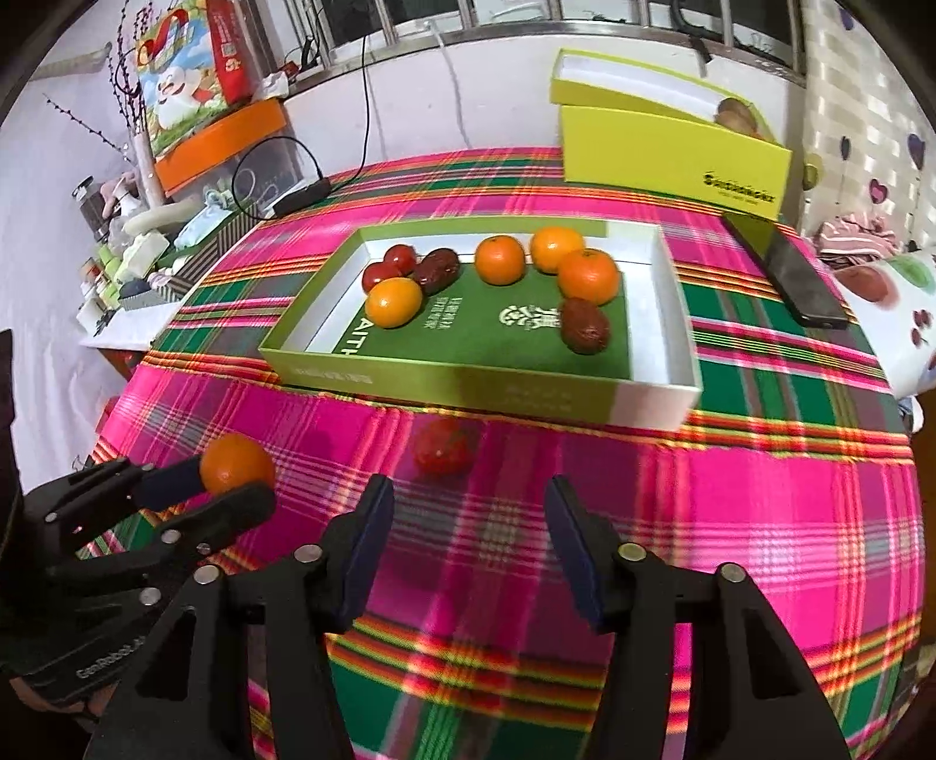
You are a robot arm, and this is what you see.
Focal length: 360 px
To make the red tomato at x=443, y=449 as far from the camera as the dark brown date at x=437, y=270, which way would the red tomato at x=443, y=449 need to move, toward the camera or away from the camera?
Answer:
Away from the camera.
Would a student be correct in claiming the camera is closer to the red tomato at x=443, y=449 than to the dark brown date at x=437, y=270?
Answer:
Yes.
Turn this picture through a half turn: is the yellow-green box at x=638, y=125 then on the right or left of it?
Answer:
Left.
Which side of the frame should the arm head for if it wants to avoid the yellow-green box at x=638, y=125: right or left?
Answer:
Left.
